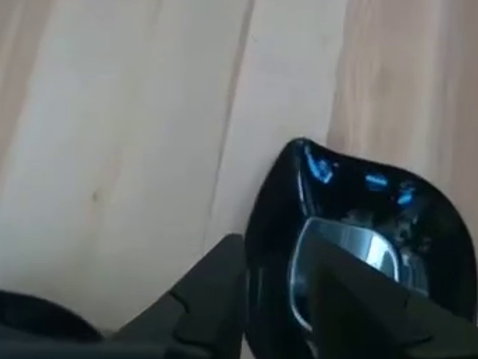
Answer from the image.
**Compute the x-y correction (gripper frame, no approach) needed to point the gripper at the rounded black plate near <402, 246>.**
right 5 centimeters / down 3 centimeters

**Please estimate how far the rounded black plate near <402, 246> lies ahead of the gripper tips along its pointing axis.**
roughly 5 centimeters

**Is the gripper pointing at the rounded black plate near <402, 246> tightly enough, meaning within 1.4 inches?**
no

